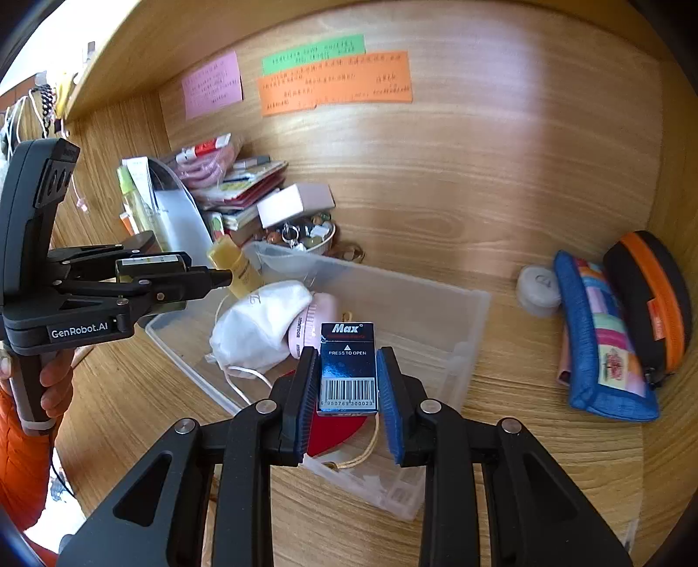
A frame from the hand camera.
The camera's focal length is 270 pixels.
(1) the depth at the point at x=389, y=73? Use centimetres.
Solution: 22.1 centimetres.
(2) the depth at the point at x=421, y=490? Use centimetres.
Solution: 9.3 centimetres.
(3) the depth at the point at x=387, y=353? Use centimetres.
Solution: 11.3 centimetres.
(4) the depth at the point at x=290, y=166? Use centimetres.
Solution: 35.1 centimetres.
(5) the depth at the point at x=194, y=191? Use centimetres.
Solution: 30.7 centimetres.
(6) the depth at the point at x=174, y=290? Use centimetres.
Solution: 14.2 centimetres.
